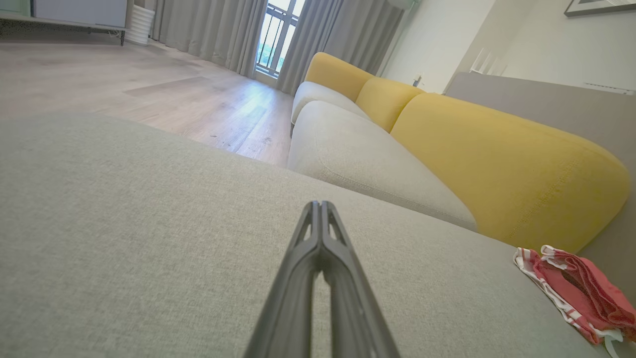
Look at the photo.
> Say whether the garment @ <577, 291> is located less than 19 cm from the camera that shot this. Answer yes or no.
no
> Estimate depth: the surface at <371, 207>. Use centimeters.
approximately 40.6 cm
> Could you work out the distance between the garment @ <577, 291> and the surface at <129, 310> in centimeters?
approximately 54.8 cm
